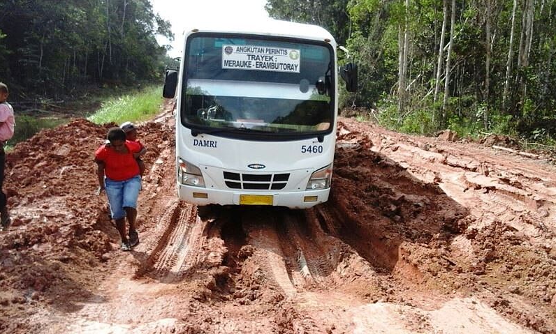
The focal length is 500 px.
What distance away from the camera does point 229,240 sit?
667 cm

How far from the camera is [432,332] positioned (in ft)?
13.1

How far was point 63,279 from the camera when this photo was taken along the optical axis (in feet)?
15.6

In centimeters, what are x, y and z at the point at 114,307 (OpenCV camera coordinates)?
(-143, 124, 434)

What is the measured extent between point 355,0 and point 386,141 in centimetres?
1318

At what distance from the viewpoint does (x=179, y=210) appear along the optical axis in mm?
7738

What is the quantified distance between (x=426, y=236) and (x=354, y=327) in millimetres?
2548

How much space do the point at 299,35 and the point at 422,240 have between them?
313 cm

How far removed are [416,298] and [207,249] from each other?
253cm

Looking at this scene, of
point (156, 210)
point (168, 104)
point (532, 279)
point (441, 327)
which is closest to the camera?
point (441, 327)

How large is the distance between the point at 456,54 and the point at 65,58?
80.1ft

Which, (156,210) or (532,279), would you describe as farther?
(156,210)

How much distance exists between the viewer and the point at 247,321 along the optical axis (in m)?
4.12

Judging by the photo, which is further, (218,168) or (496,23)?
(496,23)

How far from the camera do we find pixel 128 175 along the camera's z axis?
5621 mm

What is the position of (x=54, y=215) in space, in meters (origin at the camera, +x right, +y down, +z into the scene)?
(-2.93, 0.63, 6.50)

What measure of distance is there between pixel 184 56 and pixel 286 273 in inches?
125

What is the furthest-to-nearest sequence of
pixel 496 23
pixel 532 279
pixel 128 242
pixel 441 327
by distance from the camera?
pixel 496 23, pixel 128 242, pixel 532 279, pixel 441 327

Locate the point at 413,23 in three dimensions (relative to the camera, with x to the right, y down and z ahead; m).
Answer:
(5.04, -5.34, 18.36)

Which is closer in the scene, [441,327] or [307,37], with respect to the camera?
[441,327]

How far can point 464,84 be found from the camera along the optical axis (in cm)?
1977

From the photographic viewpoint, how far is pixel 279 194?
641 centimetres

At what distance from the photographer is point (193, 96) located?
6520mm
